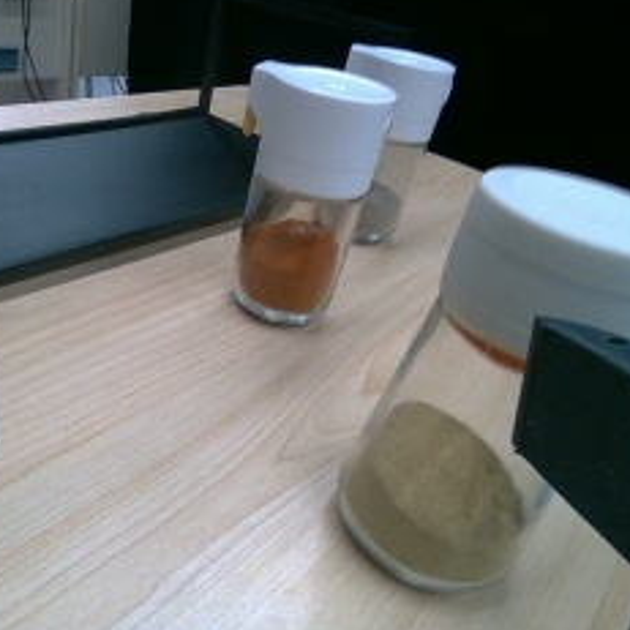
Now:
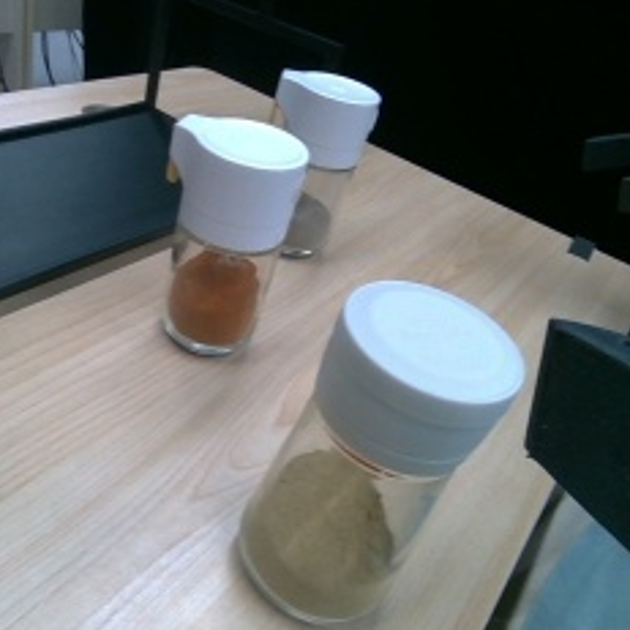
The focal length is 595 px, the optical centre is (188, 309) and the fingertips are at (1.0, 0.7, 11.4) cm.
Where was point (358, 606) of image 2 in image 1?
[490, 566]
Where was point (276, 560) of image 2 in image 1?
[392, 507]
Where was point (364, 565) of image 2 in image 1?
[491, 519]
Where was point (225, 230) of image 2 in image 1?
[309, 173]
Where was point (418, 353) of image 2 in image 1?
[578, 216]
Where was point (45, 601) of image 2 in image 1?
[122, 553]
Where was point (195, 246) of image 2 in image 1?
[271, 204]
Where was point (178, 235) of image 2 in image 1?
[253, 191]
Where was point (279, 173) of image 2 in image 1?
[368, 107]
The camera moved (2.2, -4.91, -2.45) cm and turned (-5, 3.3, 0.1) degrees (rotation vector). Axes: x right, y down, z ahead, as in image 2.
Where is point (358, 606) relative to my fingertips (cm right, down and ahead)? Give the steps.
Same point in image 1: (490, 566)
Lens distortion: small
With the camera's turn undone = (490, 566) rotated by (5, -3.3, -0.1) degrees = (440, 500)
Disparity in y = 500 - 606 = -106 px
Pixels from centre = 500 - 309 = 191 px
Depth = (focal length * move down - pixels from centre * move ahead) / disparity = (595 * (-4.91) - 191 * (-2.45)) / (-106) = (-2921.45 - (-467.95)) / (-106) = -2453.5 / (-106) = 23.1 cm
Right of the camera ≈ 6.7 cm
Down from the camera ≈ 11.7 cm
Offset = (right, down, depth) - fingertips = (6.7, 11.7, 23.1) - (1.0, 0.7, 11.4) = (5.7, 11.0, 11.7) cm
If I closed now, would that point be between the fingertips? no
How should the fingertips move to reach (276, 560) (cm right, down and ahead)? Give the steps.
Same point in image 1: (392, 507)
Lens distortion: small
With the camera's turn undone = (392, 507) rotated by (5, -3.3, -0.1) degrees = (350, 448)
Disparity in y = 448 - 560 = -112 px
Pixels from centre = 448 - 309 = 139 px
Depth = (focal length * move down - pixels from centre * move ahead) / disparity = (595 * (-4.91) - 139 * (-2.45)) / (-112) = (-2921.45 - (-340.55)) / (-112) = -2580.9 / (-112) = 23.0 cm
Right of the camera = (x - centre x) * depth / focal length = (276 - 188) * 23.0 / 595 = 3.4 cm
Down from the camera = (y - centre y) * depth / focal length = (560 - 309) * 23.0 / 595 = 9.7 cm
Offset = (right, down, depth) - fingertips = (3.4, 9.7, 23.0) - (1.0, 0.7, 11.4) = (2.4, 9.0, 11.6) cm
If I closed now, would that point be between the fingertips? no
